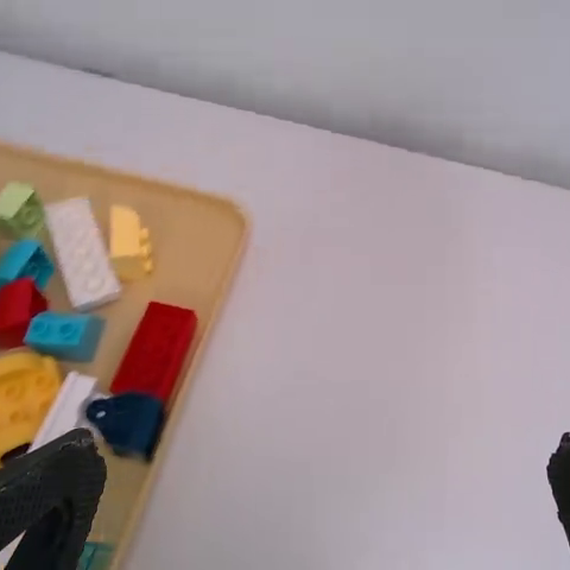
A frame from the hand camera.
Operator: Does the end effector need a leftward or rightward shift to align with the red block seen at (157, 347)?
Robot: Easy: left.
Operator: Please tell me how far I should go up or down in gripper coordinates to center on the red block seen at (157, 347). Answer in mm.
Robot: For the arm to point straight at the red block seen at (157, 347), its up/down shift in the tool frame is 88 mm down.
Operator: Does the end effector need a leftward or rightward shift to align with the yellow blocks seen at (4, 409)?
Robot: Easy: left.
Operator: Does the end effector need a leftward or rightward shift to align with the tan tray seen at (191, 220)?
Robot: Easy: left.
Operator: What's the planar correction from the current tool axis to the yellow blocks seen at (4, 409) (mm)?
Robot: Move the gripper 182 mm left and 103 mm down.
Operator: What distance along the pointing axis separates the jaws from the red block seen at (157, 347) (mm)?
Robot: That'd be 175 mm.
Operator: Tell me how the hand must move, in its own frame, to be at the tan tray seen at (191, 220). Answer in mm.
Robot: In the gripper frame, the offset from the fingertips to the tan tray seen at (191, 220) is 106 mm left, 42 mm down and 291 mm forward.
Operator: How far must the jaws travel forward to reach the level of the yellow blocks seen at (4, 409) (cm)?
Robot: Something like 13.4 cm.
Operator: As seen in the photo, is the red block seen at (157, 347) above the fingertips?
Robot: Yes.
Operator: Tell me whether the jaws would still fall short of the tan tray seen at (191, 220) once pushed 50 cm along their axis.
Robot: No.
